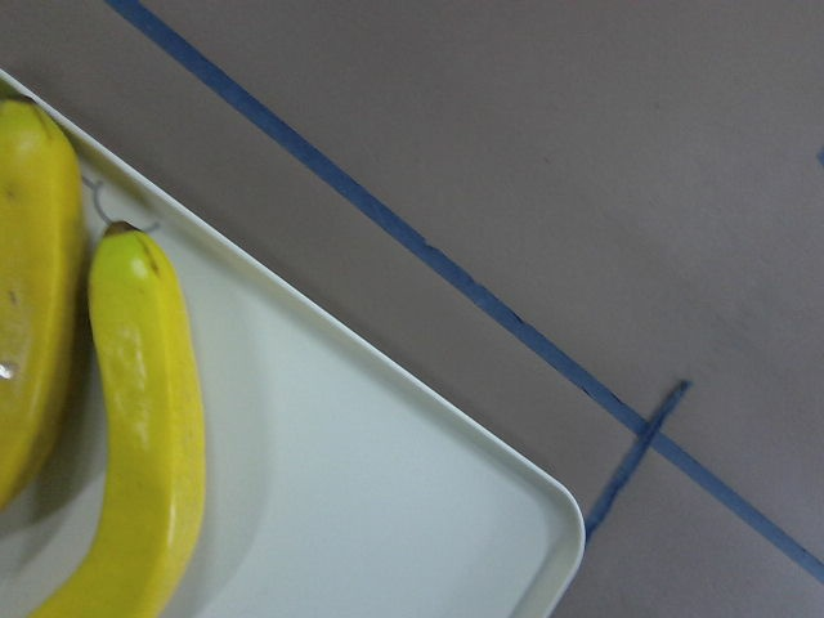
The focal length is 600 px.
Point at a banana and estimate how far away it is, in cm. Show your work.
Location: (41, 213)
Edge pixels: (43, 111), (43, 462)
Size in the image = 462 - 111 = 351 px
Actual size ~ 13.6 cm
Distance from the camera = focal length * actual size / size in the image = 600 * 13.6 / 351 = 23.2 cm
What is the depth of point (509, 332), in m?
0.31
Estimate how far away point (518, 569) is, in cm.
30.8
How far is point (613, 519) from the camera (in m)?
0.33
